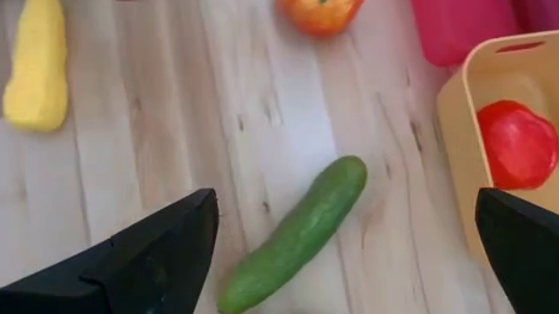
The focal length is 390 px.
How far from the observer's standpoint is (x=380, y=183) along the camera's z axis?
35.4cm

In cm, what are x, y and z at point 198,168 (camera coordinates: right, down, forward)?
(-6.9, 1.0, 34.5)

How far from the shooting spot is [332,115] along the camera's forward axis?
1.175ft

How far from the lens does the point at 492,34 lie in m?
0.376

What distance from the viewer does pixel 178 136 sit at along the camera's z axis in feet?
1.136

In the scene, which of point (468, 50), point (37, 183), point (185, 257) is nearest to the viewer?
point (185, 257)

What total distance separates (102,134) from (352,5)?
0.240 metres

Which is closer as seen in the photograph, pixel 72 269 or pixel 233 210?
pixel 72 269

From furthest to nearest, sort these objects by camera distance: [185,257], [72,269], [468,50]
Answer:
1. [468,50]
2. [185,257]
3. [72,269]

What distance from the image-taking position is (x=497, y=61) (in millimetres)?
335

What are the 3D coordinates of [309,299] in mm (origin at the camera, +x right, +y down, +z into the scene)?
(27, 123, 338)

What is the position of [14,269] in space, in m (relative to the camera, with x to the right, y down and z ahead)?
(-0.208, 0.088, 0.326)

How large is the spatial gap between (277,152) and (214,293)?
5.15 inches

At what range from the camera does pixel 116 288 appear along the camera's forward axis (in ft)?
0.209

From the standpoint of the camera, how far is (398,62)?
1.209 feet

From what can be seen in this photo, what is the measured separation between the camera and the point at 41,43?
0.314 meters

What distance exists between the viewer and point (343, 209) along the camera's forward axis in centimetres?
31.3

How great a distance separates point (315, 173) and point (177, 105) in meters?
0.137

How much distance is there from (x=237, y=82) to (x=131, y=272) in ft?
0.986

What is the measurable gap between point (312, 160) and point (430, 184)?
4.55 inches

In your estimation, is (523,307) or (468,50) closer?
(523,307)

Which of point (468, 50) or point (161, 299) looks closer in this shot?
point (161, 299)

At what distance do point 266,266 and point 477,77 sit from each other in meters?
0.268
